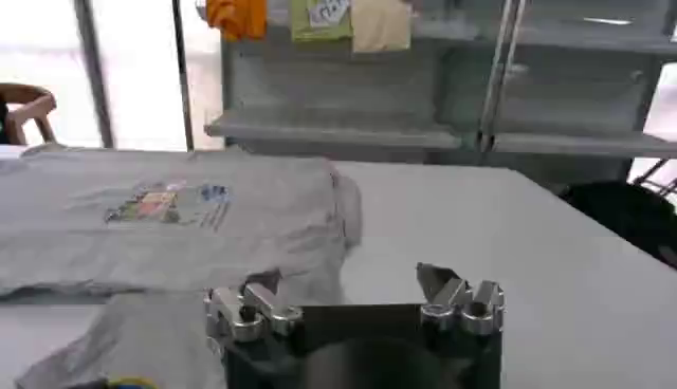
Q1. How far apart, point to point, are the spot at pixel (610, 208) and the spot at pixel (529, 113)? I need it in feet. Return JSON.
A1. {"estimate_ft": 1.8}

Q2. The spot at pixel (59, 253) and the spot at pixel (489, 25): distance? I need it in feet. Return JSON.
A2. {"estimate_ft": 4.0}

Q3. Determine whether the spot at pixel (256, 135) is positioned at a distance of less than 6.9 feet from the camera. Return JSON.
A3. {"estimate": true}

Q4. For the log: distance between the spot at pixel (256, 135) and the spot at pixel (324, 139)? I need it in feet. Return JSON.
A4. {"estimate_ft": 0.8}

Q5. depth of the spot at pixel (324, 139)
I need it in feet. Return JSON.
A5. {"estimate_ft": 4.0}

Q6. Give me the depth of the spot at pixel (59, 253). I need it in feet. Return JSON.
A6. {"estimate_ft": 1.2}

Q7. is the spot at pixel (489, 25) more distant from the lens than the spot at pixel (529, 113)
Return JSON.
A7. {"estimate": false}

